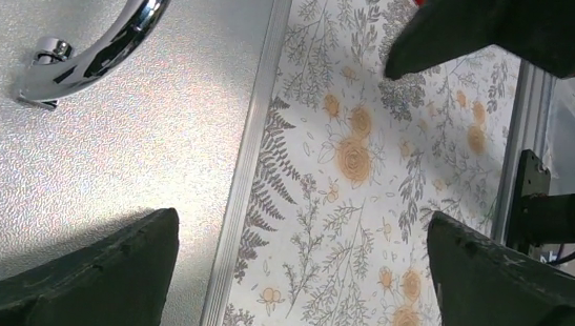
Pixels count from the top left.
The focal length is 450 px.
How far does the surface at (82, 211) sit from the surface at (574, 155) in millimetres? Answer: 749mm
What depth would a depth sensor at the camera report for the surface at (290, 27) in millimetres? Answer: 415mm
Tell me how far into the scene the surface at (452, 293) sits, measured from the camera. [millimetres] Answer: 120mm
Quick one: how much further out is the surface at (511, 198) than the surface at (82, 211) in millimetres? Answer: 293mm
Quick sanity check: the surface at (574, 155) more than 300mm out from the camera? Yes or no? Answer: yes
